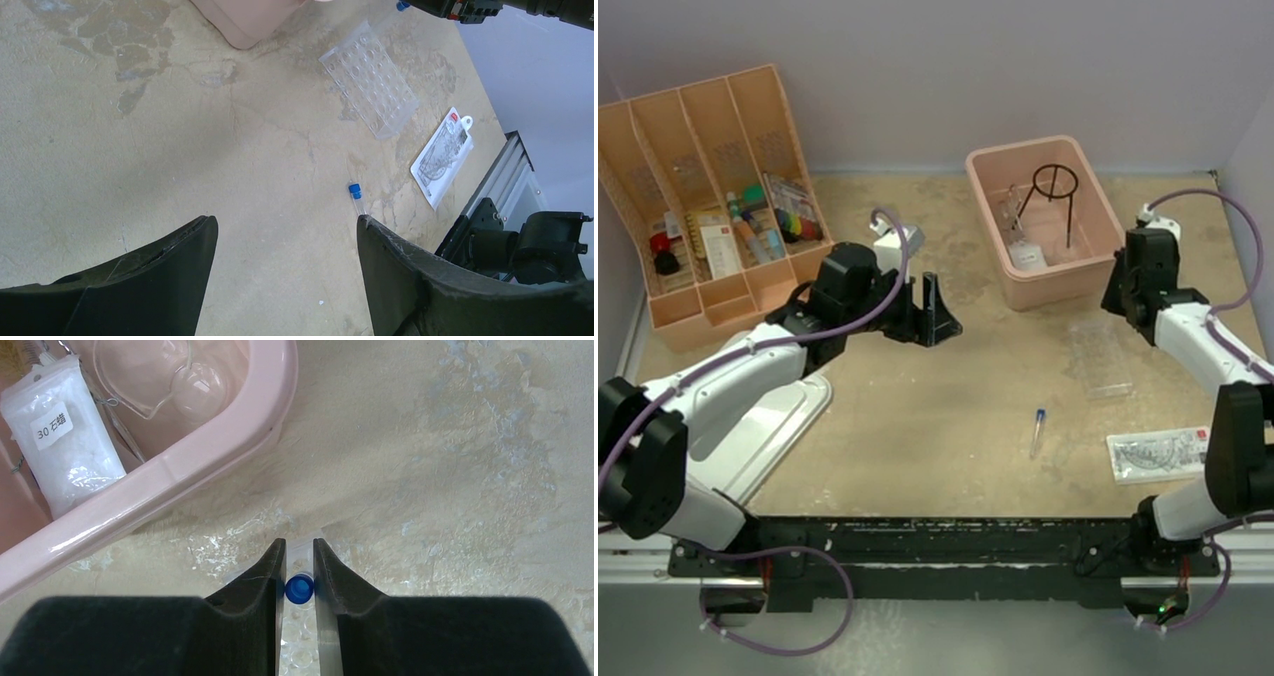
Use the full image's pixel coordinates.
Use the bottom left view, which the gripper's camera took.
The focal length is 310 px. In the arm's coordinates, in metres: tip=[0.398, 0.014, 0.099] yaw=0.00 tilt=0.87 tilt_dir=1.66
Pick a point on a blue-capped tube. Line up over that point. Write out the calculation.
Blue-capped tube: pixel (300, 589)
Where the gripper would land: (312, 528)
Error right in the picture ≈ 0.001 m
Error up in the picture ≈ -0.020 m
Picture right, in the arm's axes = (cos(yaw), sin(yaw)) = (cos(0.00), sin(0.00)) = (1.000, 0.000)
Picture up, in the arm's axes = (-sin(yaw), cos(yaw)) = (0.000, 1.000)
Move = error right · picture right + error up · picture up = 0.001 · (1.000, 0.000) + (-0.020) · (0.000, 1.000) = (0.001, -0.020) m
Target = tip + move = (0.398, 0.014) + (0.001, -0.020) = (0.399, -0.006) m
Distance to move = √(0.001² + (-0.020)²) = 0.02002 m
Lined up to begin with (within 0.02 m)? 0.02002 ≥ 0.02, so no
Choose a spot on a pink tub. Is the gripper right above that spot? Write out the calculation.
Pink tub: pixel (160, 473)
Where the gripper would land: (312, 528)
Error right in the picture ≈ -0.036 m
Error up in the picture ≈ 0.030 m
Picture right, in the arm's axes = (cos(yaw), sin(yaw)) = (cos(0.00), sin(0.00)) = (1.000, 0.000)
Picture up, in the arm's axes = (-sin(yaw), cos(yaw)) = (0.000, 1.000)
Move = error right · picture right + error up · picture up = -0.036 · (1.000, 0.000) + 0.030 · (0.000, 1.000) = (-0.036, 0.030) m
Target = tip + move = (0.398, 0.014) + (-0.036, 0.030) = (0.362, 0.044) m
Distance to move = √((-0.036)² + 0.030²) = 0.047 m
Lined up (within 0.02 m)? 0.047 ≥ 0.02, so no
